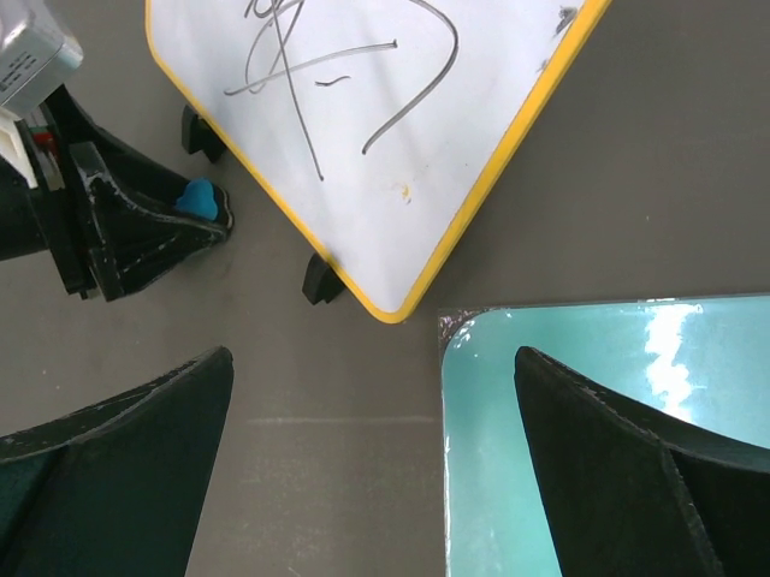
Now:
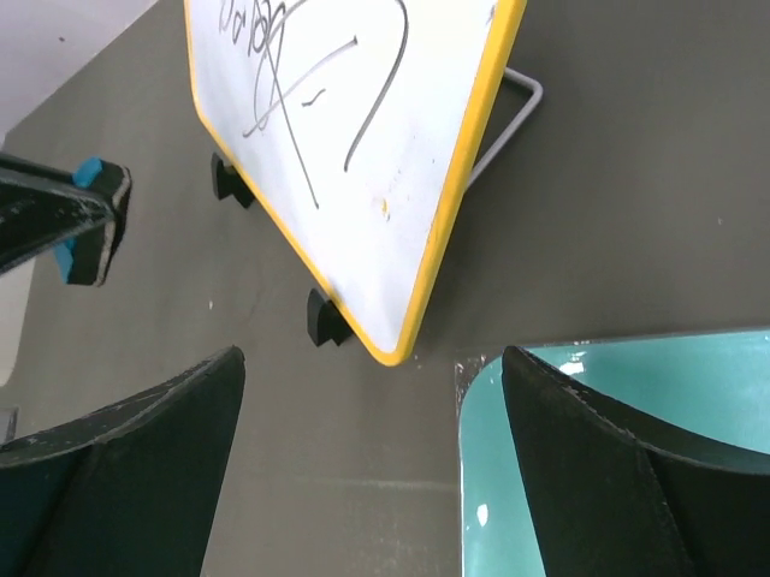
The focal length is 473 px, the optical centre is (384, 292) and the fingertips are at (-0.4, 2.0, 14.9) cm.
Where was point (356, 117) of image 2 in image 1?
[384, 110]
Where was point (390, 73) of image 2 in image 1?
[431, 83]
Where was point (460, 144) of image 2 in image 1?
[496, 157]
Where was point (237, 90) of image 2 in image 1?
[222, 47]
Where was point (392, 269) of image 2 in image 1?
[405, 245]
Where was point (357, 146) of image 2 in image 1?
[381, 135]
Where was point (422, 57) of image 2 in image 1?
[470, 79]
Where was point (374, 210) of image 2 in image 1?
[393, 193]
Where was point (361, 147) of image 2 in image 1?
[385, 137]
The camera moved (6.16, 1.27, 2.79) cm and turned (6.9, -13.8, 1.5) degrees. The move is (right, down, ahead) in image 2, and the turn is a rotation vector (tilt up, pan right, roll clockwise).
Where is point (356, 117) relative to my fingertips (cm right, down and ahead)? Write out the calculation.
Same point in image 1: (384, 110)
Lens distortion: small
With the camera's turn undone = (384, 110) rotated by (-6.9, 13.8, -1.5) degrees = (494, 168)
Shift in x = 494 − 356 = 138 px
Pixels from centre = 494 − 384 = 110 px
Depth = (focal length × move right − pixels from centre × move ahead) / shift = (473 × 6.16 − 110 × 2.79) / 138 = (2913.68 − 306.9) / 138 = 2606.78 / 138 = 18.9 cm
Right of the camera = (x − centre x) × depth / focal length = (356 − 384) × 18.9 / 473 = -1.1 cm
Down from the camera = (y − centre y) × depth / focal length = (117 − 292) × 18.9 / 473 = -7.0 cm
Offset = (right, down, depth) − fingertips = (-1.1, -7.0, 18.9) − (-0.4, 2.0, 14.9) = (-0.7, -9.0, 4.0) cm
If I closed now, would that point be between the fingertips? no
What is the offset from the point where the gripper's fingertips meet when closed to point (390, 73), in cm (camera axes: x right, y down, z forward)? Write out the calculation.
Same point in image 1: (431, 83)
Lens distortion: small
With the camera's turn undone = (431, 83) rotated by (-6.9, 13.8, -1.5) degrees = (541, 137)
Shift in x = 541 − 390 = 151 px
Pixels from centre = 541 − 384 = 157 px
Depth = (focal length × move right − pixels from centre × move ahead) / shift = (473 × 6.16 − 157 × 2.79) / 151 = (2913.68 − 438.03) / 151 = 2475.65 / 151 = 16.4 cm
Right of the camera = (x − centre x) × depth / focal length = (390 − 384) × 16.4 / 473 = 0.2 cm
Down from the camera = (y − centre y) × depth / focal length = (73 − 292) × 16.4 / 473 = -7.6 cm
Offset = (right, down, depth) − fingertips = (0.2, -7.6, 16.4) − (-0.4, 2.0, 14.9) = (0.6, -9.6, 1.5) cm
If I closed now, would that point be between the fingertips? no
